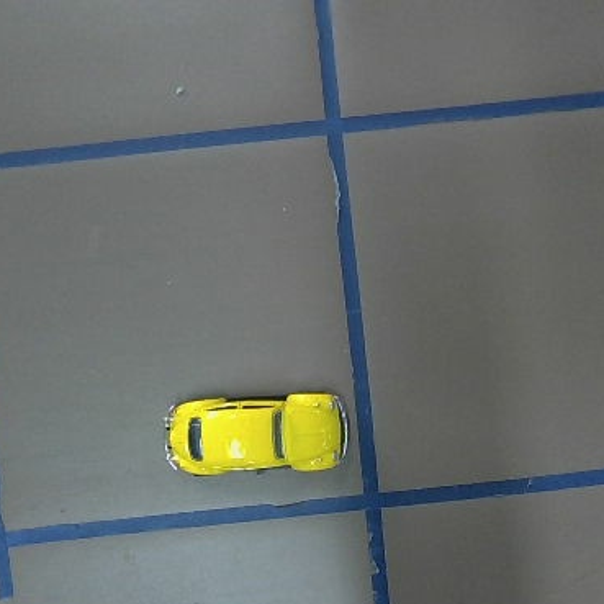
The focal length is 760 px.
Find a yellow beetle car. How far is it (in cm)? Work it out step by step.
Position in the image: (298, 432)
Opposite edges: (167, 436), (347, 430)
Apparent span = sqrt((347 - 167)^2 + (436 - 430)^2) = 180 px
Physical span ≈ 11.4 cm
Depth = focal length * physical span / apparent span = 760 * 11.4 / 180 = 48.1 cm
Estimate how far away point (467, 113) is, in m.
0.485
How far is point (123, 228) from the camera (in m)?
0.489
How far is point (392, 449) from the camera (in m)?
0.492
